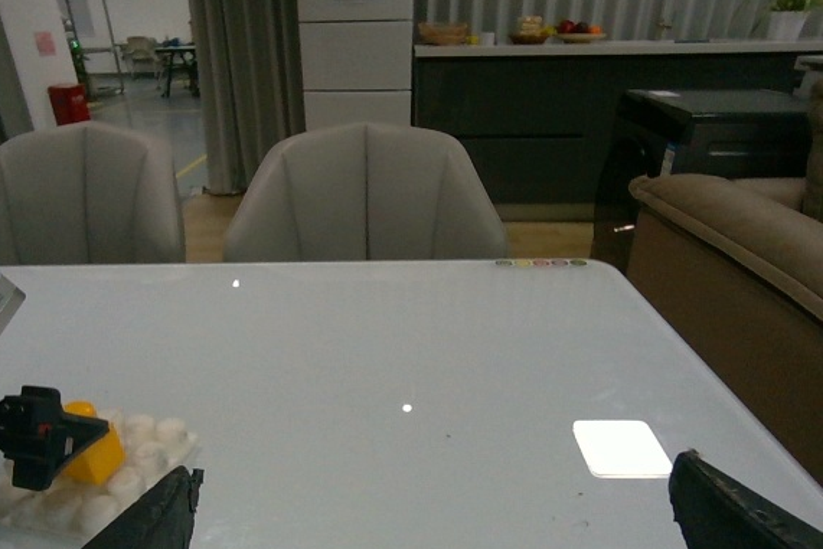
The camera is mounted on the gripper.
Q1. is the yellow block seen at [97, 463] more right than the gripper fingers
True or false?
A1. False

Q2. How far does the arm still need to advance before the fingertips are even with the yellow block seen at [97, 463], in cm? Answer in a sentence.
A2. The fingertips would draw even with the yellow block seen at [97, 463] after a forward move of 24.6 centimetres.

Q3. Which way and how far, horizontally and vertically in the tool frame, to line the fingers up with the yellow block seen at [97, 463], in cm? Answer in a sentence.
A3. The in-plane displacement from the gripper axis to the yellow block seen at [97, 463] amounts to 20.6 centimetres left and 21.9 centimetres down.

